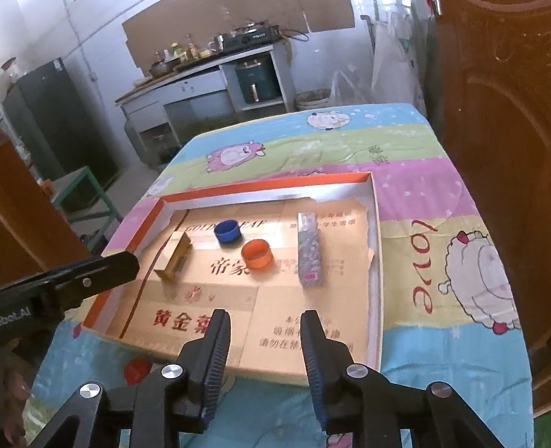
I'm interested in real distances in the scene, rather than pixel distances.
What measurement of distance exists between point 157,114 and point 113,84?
0.97 m

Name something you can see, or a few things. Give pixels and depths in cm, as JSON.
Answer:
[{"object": "tray", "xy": [273, 185], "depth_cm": 34.6}]

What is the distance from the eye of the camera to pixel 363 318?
212mm

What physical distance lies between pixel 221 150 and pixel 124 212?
1.74m

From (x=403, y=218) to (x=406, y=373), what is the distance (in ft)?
0.56

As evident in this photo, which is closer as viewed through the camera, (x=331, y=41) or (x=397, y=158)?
(x=397, y=158)

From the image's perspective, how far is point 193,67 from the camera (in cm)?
148.3

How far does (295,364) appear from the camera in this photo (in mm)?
199

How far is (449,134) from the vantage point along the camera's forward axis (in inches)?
32.98

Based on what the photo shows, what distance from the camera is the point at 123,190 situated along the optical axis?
7.413 feet

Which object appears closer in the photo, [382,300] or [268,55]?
[382,300]

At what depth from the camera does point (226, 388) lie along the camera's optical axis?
0.640 ft

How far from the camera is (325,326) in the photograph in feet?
0.71

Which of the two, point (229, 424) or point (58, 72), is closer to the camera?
point (229, 424)

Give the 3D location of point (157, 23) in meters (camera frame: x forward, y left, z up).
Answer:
(1.703, 0.937, 1.658)

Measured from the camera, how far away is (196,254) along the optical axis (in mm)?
320

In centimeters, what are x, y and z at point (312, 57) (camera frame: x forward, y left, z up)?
(173.2, -26.9, 118.5)

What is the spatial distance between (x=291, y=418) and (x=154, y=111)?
203.6 cm
